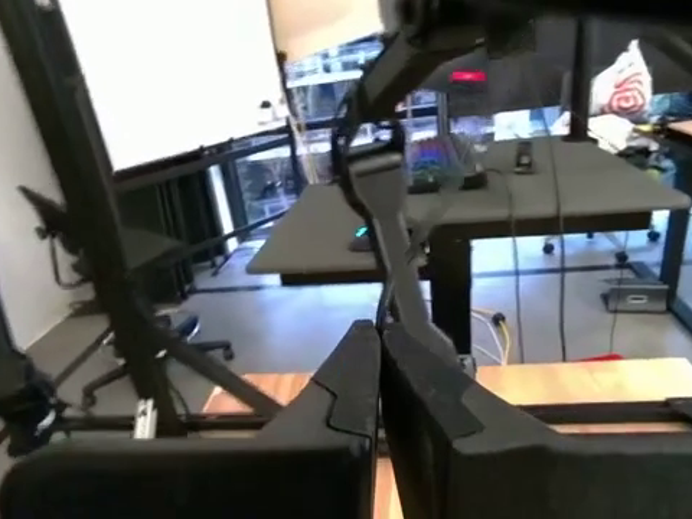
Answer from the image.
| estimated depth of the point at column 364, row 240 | 0.92 m |
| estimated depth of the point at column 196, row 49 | 2.52 m |
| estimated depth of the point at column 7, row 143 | 2.41 m |
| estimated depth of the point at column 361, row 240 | 0.93 m |
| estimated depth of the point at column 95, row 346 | 2.47 m |
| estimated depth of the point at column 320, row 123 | 3.12 m |
